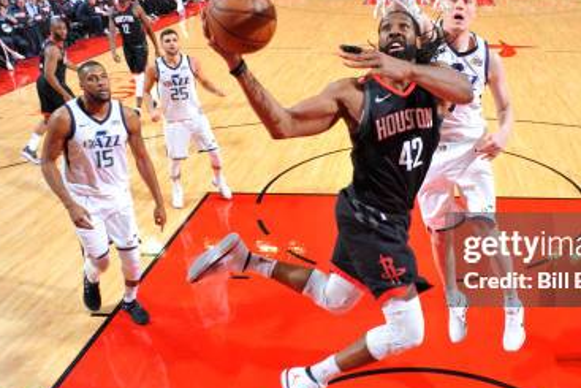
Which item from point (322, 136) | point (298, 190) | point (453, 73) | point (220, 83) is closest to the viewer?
point (453, 73)

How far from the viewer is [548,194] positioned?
5923mm

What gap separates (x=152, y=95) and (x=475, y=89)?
6.39 m

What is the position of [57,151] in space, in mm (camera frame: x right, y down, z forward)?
(-1447, -276, 4035)

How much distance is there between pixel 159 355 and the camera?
4123 mm

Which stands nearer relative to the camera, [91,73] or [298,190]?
[91,73]

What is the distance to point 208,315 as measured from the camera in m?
4.49

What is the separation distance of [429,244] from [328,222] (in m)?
0.99

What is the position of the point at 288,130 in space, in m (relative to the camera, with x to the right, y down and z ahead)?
(0.00, -0.28, 2.73)

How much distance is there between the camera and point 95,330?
14.6 feet

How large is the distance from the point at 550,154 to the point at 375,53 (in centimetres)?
512

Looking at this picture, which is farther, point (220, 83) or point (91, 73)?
point (220, 83)

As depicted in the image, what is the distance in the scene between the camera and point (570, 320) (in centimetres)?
418

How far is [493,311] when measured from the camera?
433cm

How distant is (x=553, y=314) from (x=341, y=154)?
3.59 metres

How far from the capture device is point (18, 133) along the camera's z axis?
8607mm

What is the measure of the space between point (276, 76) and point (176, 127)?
5.13 m

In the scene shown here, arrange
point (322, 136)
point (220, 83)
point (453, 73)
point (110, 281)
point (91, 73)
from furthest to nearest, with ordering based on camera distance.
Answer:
1. point (220, 83)
2. point (322, 136)
3. point (110, 281)
4. point (91, 73)
5. point (453, 73)

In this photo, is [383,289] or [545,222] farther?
[545,222]

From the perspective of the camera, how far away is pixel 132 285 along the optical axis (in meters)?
4.41

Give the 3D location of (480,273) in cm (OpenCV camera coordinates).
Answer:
(151, 63, 479)

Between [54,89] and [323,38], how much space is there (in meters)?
8.32

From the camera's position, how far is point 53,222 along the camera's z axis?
6084 millimetres
